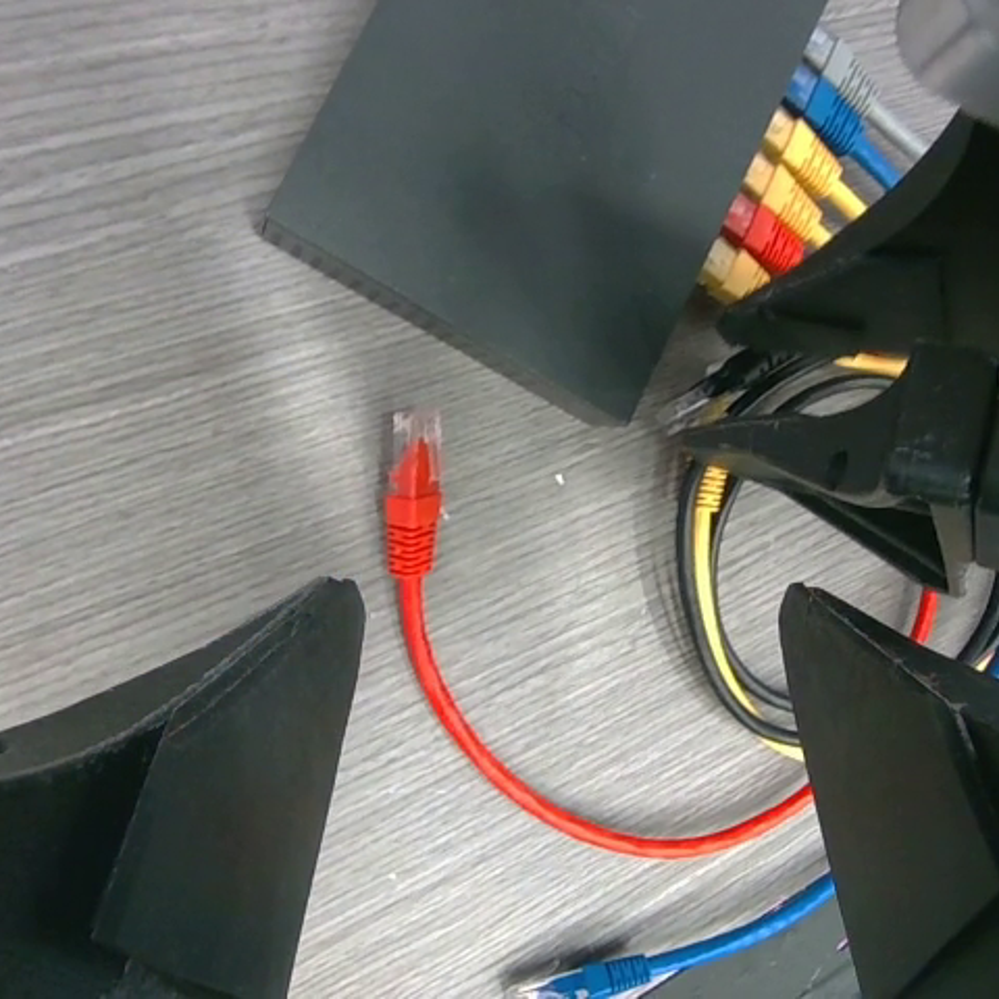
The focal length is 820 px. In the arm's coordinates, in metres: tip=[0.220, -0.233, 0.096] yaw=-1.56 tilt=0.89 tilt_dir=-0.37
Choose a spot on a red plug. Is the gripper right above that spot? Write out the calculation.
Red plug: pixel (413, 504)
Spot straight below the gripper: (449, 552)
Offset right in the image: about -0.013 m
Offset up in the image: about 0.014 m
Image right, in the arm's axes = (cos(yaw), sin(yaw)) = (cos(-1.56), sin(-1.56)) = (0.011, -1.000)
Image up, in the arm's axes = (-sin(yaw), cos(yaw)) = (1.000, 0.011)
Move = offset right * image right + offset up * image up = -0.013 * (0.011, -1.000) + 0.014 * (1.000, 0.011) = (0.014, 0.013) m
Goal = tip + move = (0.220, -0.233) + (0.014, 0.013) = (0.234, -0.220) m
Distance to move = sqrt(0.014^2 + 0.013^2) = 0.019 m
Lined up (within 0.02 m)? 0.019 < 0.02, so yes
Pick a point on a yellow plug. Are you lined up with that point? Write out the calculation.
Yellow plug: pixel (787, 140)
Spot straight below the gripper: (449, 552)
Offset right in the image: about 0.095 m
Offset up in the image: about 0.117 m
Image right, in the arm's axes = (cos(yaw), sin(yaw)) = (cos(-1.56), sin(-1.56)) = (0.011, -1.000)
Image up, in the arm's axes = (-sin(yaw), cos(yaw)) = (1.000, 0.011)
Move = offset right * image right + offset up * image up = 0.095 * (0.011, -1.000) + 0.117 * (1.000, 0.011) = (0.118, -0.094) m
Goal = tip + move = (0.220, -0.233) + (0.118, -0.094) = (0.338, -0.327) m
Distance to move = sqrt(0.118^2 + (-0.094)^2) = 0.151 m
Lined up (within 0.02 m)? 0.151 >= 0.02, so no
